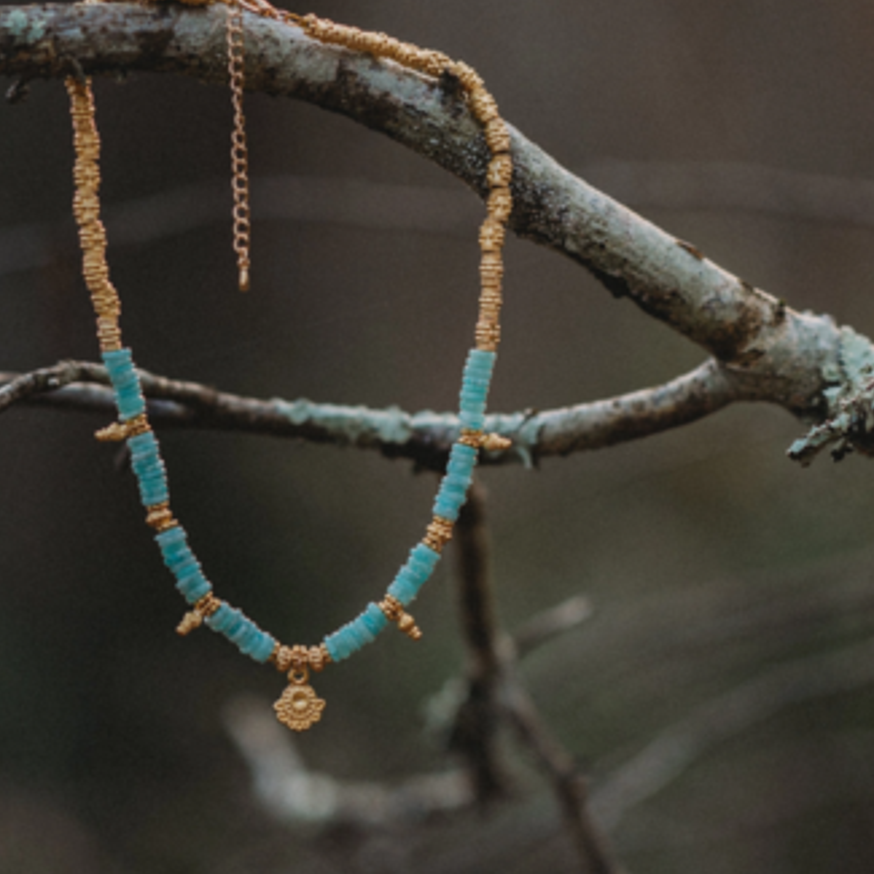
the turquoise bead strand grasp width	8.3 centimetres
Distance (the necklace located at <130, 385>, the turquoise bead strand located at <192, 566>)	4.8 centimetres
